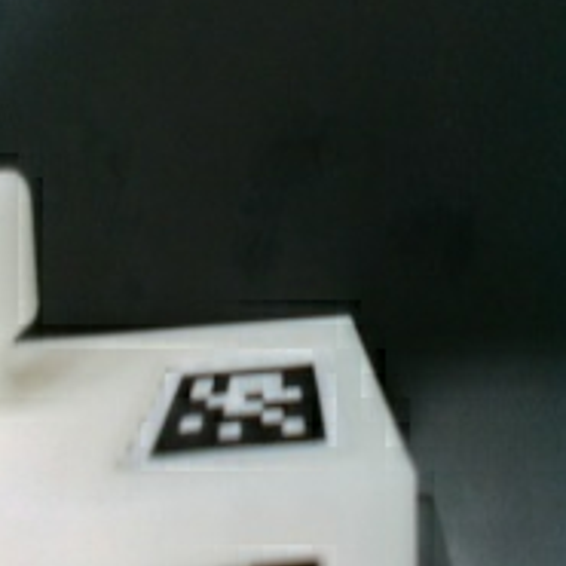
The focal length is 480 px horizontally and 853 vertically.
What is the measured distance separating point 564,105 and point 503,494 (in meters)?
0.041

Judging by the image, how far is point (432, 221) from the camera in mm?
85

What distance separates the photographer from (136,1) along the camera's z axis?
0.274 ft

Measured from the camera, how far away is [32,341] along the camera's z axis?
92 millimetres

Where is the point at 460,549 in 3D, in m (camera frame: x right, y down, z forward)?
(0.034, 0.029, 0.093)

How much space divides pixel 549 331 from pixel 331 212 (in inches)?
1.62

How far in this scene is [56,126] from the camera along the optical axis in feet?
0.285

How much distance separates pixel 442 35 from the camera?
0.081 meters

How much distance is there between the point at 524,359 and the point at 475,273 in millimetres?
13

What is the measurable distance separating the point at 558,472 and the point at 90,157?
0.302ft

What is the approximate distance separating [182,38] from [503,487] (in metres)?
0.075

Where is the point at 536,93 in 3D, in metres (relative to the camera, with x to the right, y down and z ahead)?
(0.043, -0.018, 0.082)

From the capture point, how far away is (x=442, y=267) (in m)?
0.086

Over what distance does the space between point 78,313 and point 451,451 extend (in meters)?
0.071

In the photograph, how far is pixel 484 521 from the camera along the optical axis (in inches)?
3.62

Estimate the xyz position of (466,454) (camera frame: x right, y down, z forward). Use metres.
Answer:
(0.034, 0.018, 0.091)

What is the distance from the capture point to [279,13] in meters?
0.082

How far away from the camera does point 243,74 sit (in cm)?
8.4
